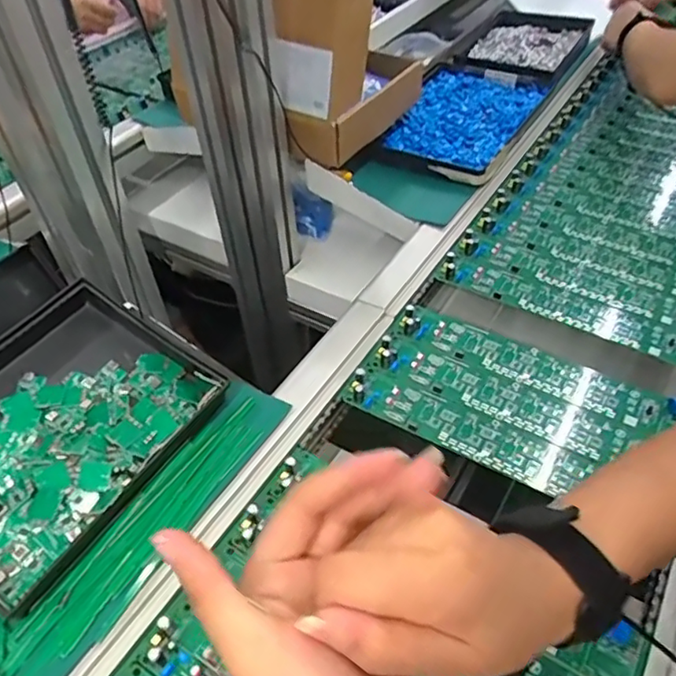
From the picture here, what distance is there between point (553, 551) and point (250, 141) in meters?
0.599

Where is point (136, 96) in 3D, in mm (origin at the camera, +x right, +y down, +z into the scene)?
(-337, -404, 1001)

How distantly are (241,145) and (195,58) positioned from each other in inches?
4.20

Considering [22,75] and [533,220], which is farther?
[533,220]

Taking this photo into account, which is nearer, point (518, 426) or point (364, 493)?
point (364, 493)

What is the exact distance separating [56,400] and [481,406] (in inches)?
14.01

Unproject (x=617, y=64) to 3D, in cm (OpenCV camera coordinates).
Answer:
(44.0, -42.9, 93.0)

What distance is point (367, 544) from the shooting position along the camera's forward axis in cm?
22.0

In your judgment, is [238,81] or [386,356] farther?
[238,81]

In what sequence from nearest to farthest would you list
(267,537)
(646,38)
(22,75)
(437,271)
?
(267,537)
(22,75)
(437,271)
(646,38)

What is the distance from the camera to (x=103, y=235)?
53.6 cm

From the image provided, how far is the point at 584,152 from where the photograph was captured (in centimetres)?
81.2

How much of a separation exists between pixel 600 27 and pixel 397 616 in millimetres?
1291

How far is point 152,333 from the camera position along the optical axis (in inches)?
21.00

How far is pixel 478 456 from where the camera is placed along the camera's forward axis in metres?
0.485

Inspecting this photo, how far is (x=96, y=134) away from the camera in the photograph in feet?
1.620

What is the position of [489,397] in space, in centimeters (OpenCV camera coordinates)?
(13.6, 5.3, 52.5)

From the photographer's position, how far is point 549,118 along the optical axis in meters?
0.840

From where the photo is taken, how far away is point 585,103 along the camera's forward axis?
89.8 cm

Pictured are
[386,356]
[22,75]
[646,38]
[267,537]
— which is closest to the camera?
[267,537]

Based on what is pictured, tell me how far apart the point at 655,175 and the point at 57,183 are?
69.3 centimetres

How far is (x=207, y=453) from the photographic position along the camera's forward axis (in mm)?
484

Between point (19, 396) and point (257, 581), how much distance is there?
34.7cm
